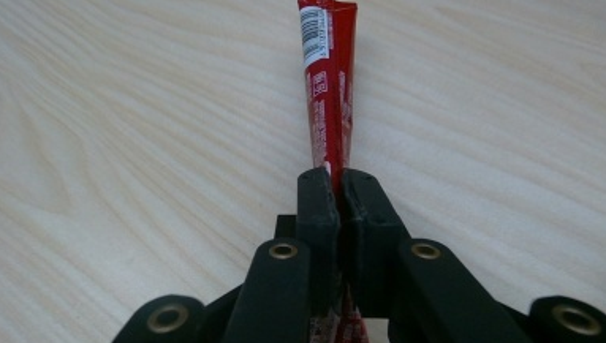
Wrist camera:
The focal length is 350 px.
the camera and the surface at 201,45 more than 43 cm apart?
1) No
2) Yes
1)
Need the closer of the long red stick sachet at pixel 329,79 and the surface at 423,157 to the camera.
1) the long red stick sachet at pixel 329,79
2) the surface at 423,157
1)
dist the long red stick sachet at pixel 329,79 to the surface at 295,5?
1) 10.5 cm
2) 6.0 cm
1)
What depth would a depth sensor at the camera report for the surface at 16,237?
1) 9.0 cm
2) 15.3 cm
2)
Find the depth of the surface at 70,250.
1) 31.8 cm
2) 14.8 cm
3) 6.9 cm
2)
